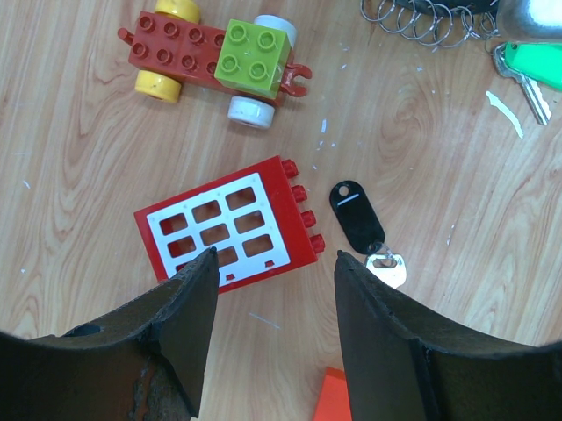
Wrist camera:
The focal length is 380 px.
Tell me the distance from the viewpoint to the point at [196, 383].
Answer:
4.3 in
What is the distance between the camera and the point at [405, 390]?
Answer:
2.6 in
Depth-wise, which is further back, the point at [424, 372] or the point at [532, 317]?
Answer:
The point at [532, 317]
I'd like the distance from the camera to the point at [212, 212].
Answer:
8.7 in
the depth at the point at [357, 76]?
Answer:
9.3 in
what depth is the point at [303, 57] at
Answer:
9.5 in
